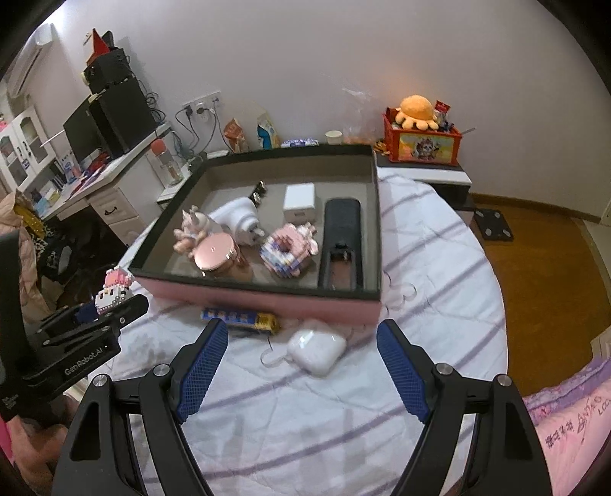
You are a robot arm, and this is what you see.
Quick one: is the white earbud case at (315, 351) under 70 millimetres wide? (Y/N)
Y.
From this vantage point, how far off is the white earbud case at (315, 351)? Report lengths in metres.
0.182
